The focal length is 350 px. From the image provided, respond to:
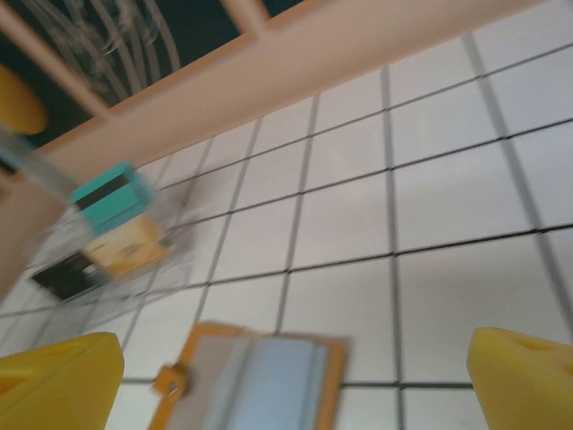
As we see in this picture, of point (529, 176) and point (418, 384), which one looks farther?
point (529, 176)

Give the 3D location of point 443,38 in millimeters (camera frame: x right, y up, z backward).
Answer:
(197, 225, -438)

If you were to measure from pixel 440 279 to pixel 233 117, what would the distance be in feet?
1.50

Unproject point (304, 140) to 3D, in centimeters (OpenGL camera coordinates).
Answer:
(2.4, 10.1, -45.6)

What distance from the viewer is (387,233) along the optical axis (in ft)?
0.99

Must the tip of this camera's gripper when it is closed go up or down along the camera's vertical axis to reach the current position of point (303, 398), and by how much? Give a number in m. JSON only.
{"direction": "down", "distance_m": 0.092}

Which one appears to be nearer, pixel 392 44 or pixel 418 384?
pixel 418 384

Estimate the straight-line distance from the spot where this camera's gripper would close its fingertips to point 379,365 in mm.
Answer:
170

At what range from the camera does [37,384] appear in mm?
65

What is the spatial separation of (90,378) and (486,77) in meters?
0.41

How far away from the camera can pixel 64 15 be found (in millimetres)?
518

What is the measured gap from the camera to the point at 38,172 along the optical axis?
77.1 cm

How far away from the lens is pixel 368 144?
1.268 ft

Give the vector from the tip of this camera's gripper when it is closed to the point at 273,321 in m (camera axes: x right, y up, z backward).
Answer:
(-0.013, -0.054, -0.212)

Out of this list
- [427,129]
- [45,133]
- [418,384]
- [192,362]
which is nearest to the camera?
[418,384]

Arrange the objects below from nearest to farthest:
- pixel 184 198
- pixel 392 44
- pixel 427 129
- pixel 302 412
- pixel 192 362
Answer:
1. pixel 302 412
2. pixel 192 362
3. pixel 427 129
4. pixel 392 44
5. pixel 184 198

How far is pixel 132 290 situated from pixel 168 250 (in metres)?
0.09

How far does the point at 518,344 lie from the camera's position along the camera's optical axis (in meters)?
0.08

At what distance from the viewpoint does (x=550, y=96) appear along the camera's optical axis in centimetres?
30.3

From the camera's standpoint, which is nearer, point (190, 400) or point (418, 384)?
point (418, 384)

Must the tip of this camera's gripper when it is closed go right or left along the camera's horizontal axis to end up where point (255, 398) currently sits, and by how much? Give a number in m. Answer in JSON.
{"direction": "left", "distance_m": 0.025}

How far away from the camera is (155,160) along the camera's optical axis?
2.222ft

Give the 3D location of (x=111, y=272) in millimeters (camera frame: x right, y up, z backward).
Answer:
(-202, -62, -407)

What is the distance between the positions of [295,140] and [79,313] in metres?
0.37

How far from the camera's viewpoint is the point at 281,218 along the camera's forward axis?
38.4 cm

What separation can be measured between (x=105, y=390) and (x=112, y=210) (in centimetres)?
35.5

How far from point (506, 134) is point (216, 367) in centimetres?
31.8
